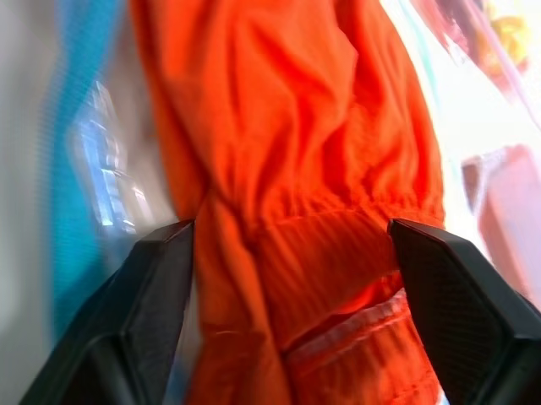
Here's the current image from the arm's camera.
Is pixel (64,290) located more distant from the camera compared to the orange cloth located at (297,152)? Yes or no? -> No
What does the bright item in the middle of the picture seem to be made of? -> It seems to be made of thin, soft fabric with stitched seams.
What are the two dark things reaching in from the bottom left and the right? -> The gripper's fingers
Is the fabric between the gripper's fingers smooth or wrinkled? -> Wrinkled and bunched up
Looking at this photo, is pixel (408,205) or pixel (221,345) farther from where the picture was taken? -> Pixel (408,205)
